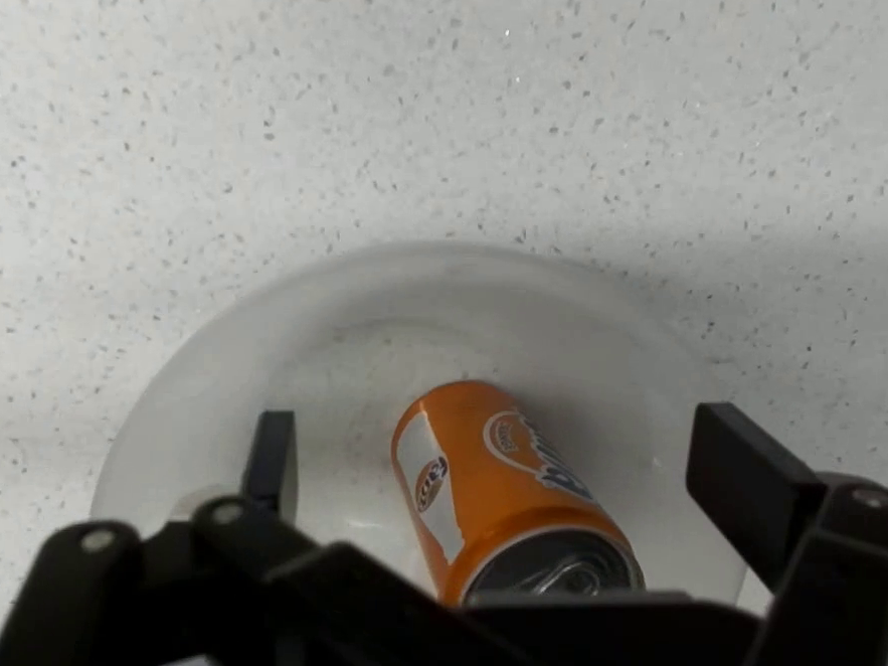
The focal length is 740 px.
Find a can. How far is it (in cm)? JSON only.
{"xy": [490, 472], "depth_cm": 22.8}
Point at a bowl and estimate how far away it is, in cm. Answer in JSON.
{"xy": [451, 277], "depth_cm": 27.7}
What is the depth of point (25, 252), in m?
0.26
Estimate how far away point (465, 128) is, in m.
0.26
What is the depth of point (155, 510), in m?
0.30
